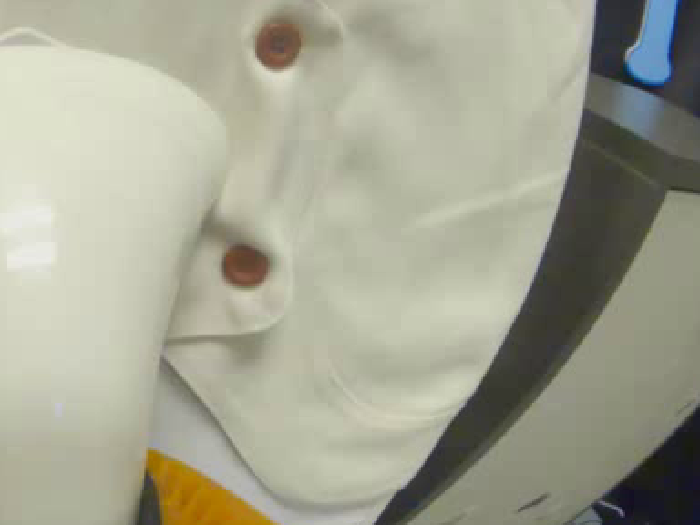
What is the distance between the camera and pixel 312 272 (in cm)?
20.8

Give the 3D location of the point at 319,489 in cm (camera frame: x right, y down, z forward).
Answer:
(-0.4, 11.5, 25.5)

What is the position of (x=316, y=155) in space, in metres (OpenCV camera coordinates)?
(-0.010, -0.038, 0.187)

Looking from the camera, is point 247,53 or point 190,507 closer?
point 190,507

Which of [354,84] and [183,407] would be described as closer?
[354,84]

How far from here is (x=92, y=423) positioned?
0.345 ft

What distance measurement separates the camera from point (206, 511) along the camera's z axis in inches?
4.51

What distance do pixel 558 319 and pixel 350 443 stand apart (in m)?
0.125

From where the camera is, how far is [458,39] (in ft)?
0.631

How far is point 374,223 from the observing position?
209mm

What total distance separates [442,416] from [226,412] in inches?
3.96

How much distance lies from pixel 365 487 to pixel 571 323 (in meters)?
0.131

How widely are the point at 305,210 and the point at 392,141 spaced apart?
40mm

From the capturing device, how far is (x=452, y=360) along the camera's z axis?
251mm

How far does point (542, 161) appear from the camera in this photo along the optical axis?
9.14 inches

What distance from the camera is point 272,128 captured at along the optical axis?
0.175 meters

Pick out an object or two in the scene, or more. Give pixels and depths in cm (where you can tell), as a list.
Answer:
- grey cabinet (635, 312)
- garment steamer (31, 292): 10.0 cm

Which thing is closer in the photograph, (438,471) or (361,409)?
(361,409)
